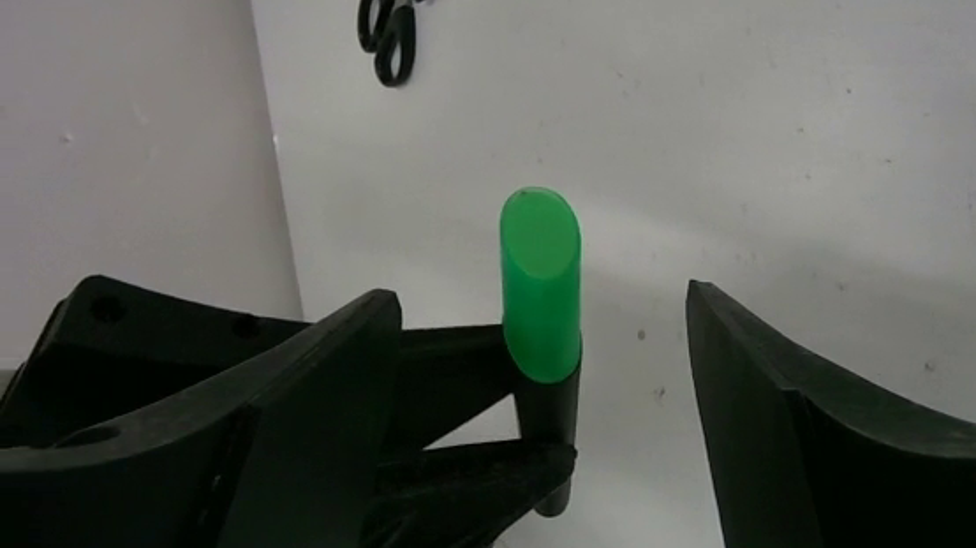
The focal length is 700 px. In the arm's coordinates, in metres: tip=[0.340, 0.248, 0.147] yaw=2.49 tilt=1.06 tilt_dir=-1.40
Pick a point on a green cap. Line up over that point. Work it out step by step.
Green cap: at (538, 221)
Spot straight below the gripper: (855, 212)
Error right in the picture: about 0.007 m (as if seen from straight overhead; perspective puts the point's pixel left of the landing spot)
Error up in the picture: about 0.020 m
Picture right, in the arm's axes = (cos(yaw), sin(yaw)) = (cos(2.49), sin(2.49)) = (-0.795, 0.606)
Picture up, in the arm's axes = (-sin(yaw), cos(yaw)) = (-0.606, -0.795)
Move = error right * picture right + error up * picture up = 0.007 * (-0.795, 0.606) + 0.020 * (-0.606, -0.795) = (-0.018, -0.012) m
New position = tip + move = (0.340, 0.248) + (-0.018, -0.012) = (0.322, 0.236) m
Length of the move = sqrt((-0.018)^2 + (-0.012)^2) = 0.022 m
Lined up before moving (within 0.02 m)? 0.022 >= 0.02, so no
